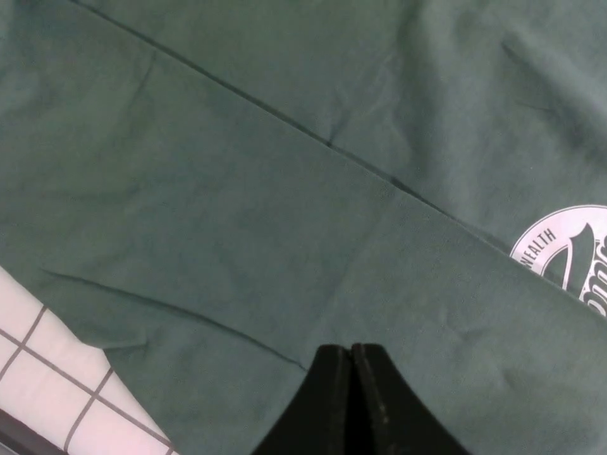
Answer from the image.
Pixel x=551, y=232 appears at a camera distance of 273 millimeters.
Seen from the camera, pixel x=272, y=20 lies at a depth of 308 millimeters.
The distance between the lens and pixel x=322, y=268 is 286 millimeters.
